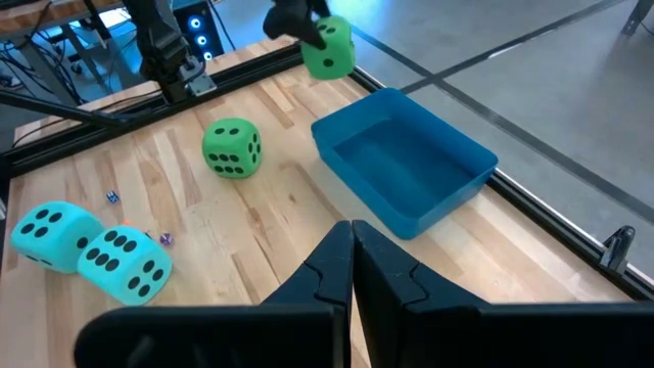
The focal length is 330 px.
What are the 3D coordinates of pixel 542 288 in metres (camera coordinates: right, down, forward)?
(0.279, 0.138, 0.423)

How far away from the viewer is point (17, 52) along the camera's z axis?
155.6 cm

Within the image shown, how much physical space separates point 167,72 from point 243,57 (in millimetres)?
254

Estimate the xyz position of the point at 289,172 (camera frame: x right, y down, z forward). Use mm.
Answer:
(-63, -17, 600)

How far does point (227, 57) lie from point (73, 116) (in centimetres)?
39.2

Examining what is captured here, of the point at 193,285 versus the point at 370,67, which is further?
the point at 370,67

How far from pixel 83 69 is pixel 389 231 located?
2688 mm

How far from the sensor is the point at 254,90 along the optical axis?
30.82 inches

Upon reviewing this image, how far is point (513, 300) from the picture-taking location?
418 mm

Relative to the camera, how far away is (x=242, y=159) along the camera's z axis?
0.56 metres

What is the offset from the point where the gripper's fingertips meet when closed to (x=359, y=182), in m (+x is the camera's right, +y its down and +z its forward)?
(0.042, -0.017, 0.405)

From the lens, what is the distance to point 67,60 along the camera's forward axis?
86.02 inches

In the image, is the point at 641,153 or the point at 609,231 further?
the point at 641,153

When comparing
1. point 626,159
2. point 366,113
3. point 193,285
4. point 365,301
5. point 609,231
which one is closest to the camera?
point 365,301

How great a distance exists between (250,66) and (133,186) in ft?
1.33

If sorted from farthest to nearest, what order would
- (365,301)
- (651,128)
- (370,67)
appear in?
(370,67) > (651,128) > (365,301)

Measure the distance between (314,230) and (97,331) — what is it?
0.48 metres

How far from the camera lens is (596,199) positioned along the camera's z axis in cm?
148.9

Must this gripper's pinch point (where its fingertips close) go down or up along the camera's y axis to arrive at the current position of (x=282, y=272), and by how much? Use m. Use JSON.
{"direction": "down", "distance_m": 0.110}

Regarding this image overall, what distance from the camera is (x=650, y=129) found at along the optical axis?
1.74m

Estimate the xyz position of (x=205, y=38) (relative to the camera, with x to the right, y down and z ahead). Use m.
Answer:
(-0.643, -0.774, 1.785)

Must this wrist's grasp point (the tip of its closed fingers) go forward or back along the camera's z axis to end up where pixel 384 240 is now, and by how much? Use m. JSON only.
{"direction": "back", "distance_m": 0.020}

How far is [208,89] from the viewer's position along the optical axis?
0.76 meters

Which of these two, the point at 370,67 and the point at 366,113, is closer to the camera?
the point at 366,113

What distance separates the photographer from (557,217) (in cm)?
47.6

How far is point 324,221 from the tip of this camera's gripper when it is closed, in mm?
416

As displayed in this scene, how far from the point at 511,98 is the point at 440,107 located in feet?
1.42
